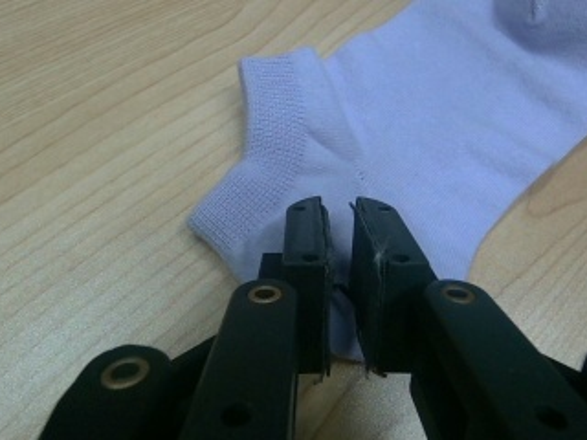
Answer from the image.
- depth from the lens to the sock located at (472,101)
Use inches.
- around 5.5 inches
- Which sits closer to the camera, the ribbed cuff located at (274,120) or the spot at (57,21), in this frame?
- the ribbed cuff located at (274,120)
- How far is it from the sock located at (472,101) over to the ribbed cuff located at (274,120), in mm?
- around 73 millimetres
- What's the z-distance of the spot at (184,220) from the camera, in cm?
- around 11.8 centimetres
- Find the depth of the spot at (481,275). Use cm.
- around 11.6 centimetres
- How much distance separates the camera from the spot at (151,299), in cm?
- around 10.7 centimetres
